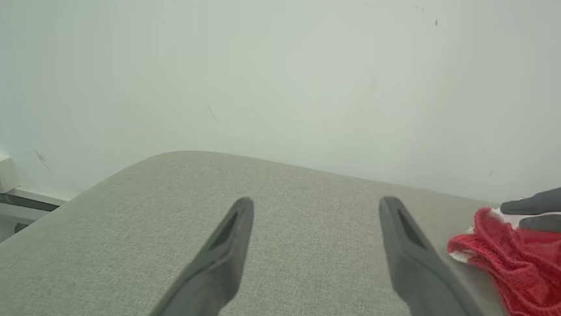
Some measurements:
- Verify: the surface at (272, 240) has smaller depth from the camera than the surface at (254, 6). (yes/no)
- Yes.
- What's the camera's distance to the surface at (124, 148)? Answer in centimetres.
- Its depth is about 76.7 centimetres.
- the depth at the surface at (308, 62)? Answer in centimetres.
- Estimated at 60.7 centimetres.
- Hey, which is nearer the camera, the surface at (366, 277) or the surface at (110, 109)?
- The nearer one is the surface at (366, 277).
- Compute the norm of the vector from the surface at (272, 240) to the surface at (366, 277). Answer in centimetres.
- I get 9.9 centimetres.
- Roughly how far is the surface at (110, 109) from the surface at (254, 6) in the actual scene? Answer in centimetres.
- Best guess: 39.1 centimetres.
- Quick one: depth of the surface at (211, 213)? Answer in centimetres.
- 35.8 centimetres, roughly.
